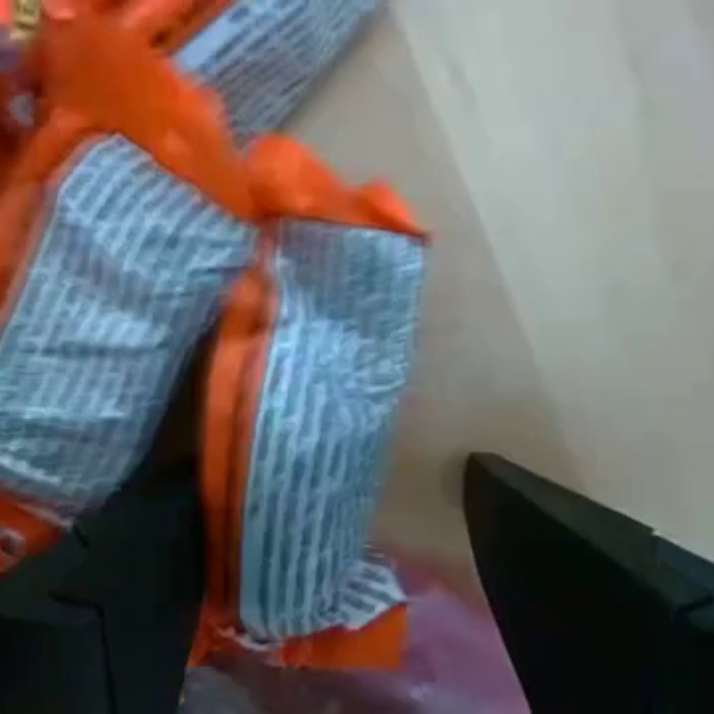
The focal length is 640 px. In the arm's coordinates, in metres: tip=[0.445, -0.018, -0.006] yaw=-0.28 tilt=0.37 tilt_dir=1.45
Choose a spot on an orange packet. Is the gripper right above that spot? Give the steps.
Orange packet: pixel (280, 375)
Where the gripper would land: (346, 470)
Offset right in the image: about -0.010 m
Offset up in the image: about 0.016 m
Image right, in the arm's axes = (cos(yaw), sin(yaw)) = (cos(-0.28), sin(-0.28)) = (0.961, -0.276)
Image up, in the arm's axes = (-sin(yaw), cos(yaw)) = (0.276, 0.961)
Move = offset right * image right + offset up * image up = -0.010 * (0.961, -0.276) + 0.016 * (0.276, 0.961) = (-0.005, 0.018) m
New position = tip + move = (0.445, -0.018) + (-0.005, 0.018) = (0.440, 0.000) m
Length of the move = sqrt((-0.005)^2 + 0.018^2) = 0.019 m
Lined up (within 0.02 m)? 0.019 < 0.02, so yes
